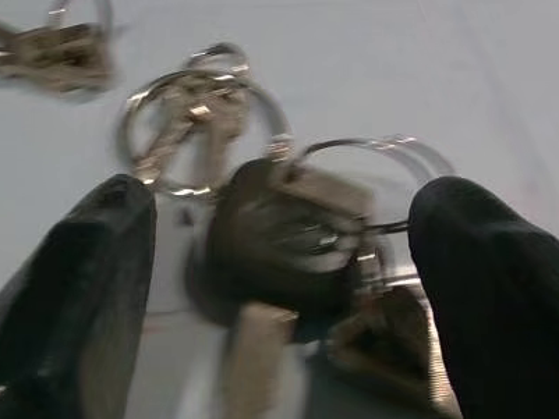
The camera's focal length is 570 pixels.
<question>what depth is the black fob near (282, 233) at
Use cm.</question>
<answer>The black fob near (282, 233) sits about 11.1 cm away.</answer>
<question>what depth is the surface at (372, 155) at
Use cm.</question>
<answer>The surface at (372, 155) sits about 14.1 cm away.</answer>
<question>what depth is the surface at (115, 164) at
Use cm.</question>
<answer>The surface at (115, 164) sits about 12.7 cm away.</answer>
<question>what depth is the surface at (250, 301) at
Use cm.</question>
<answer>The surface at (250, 301) sits about 10.9 cm away.</answer>
